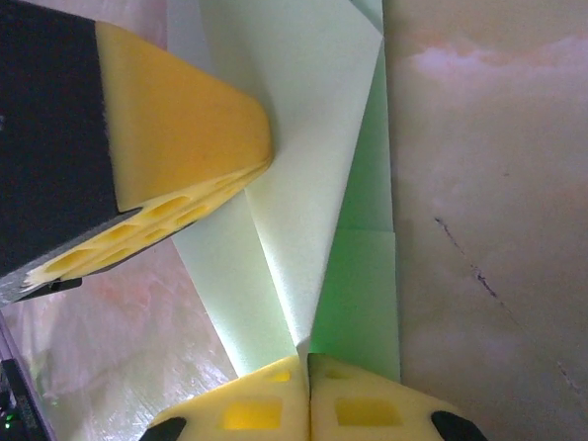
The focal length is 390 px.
Who is nearer to the camera, point (135, 391) or point (214, 13)?
Between point (135, 391) and point (214, 13), the one closer to the camera is point (214, 13).
Quick check: how far is point (0, 45) from point (77, 134) in inches?
The vector from point (0, 45) to point (77, 134) has a length of 0.8 inches.
Is point (21, 62) at less than 4 inches from the camera?
yes
What's the distance to point (327, 37) from the camera position in inches?
Point (327, 37) sits 3.4 inches from the camera.
Say the depth of point (337, 132). Give it in inches.
The camera's distance to point (337, 132) comes out to 3.4 inches.
